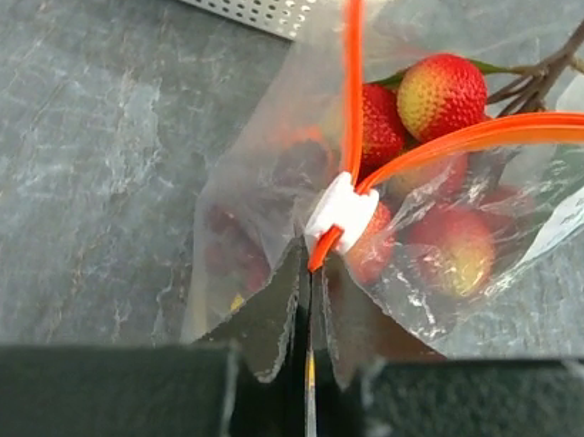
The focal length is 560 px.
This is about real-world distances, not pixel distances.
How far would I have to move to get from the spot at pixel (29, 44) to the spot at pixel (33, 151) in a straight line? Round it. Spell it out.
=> Nine centimetres.
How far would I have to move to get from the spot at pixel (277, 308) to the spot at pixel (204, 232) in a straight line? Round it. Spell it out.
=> Twenty-eight centimetres.
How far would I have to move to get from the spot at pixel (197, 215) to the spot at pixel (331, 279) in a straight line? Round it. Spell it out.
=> Twenty-seven centimetres.
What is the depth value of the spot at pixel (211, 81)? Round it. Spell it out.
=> Forty-two centimetres.
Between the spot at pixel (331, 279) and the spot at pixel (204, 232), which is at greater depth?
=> The spot at pixel (204, 232).
